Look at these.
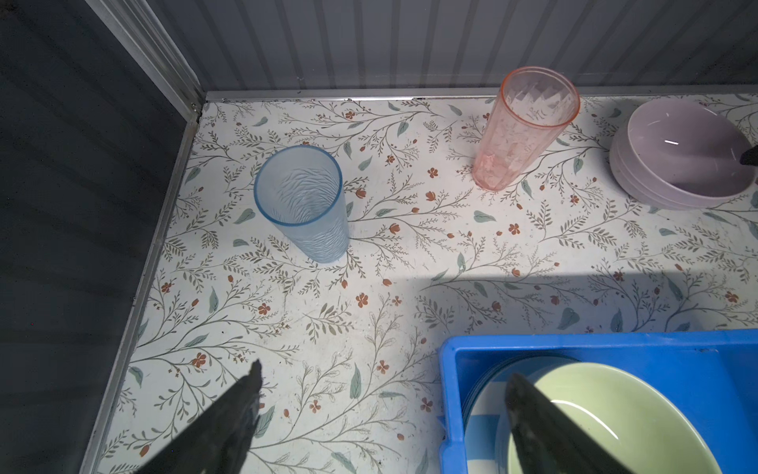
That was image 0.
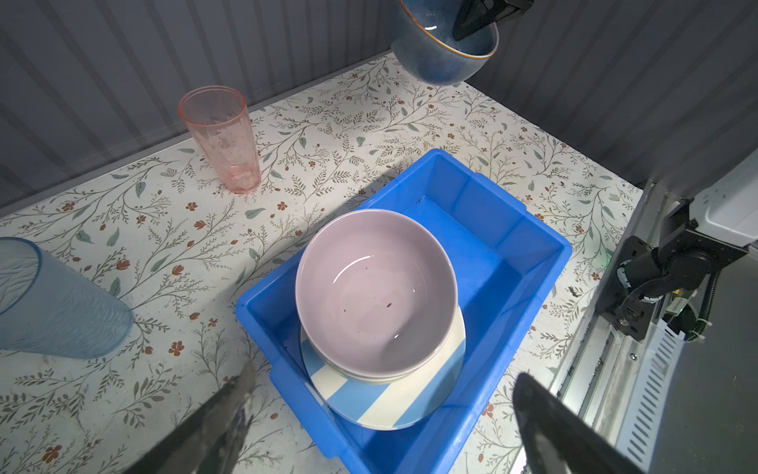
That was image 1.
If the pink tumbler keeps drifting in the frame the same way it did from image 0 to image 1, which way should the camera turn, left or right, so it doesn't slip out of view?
left
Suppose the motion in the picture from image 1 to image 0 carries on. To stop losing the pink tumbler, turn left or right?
right
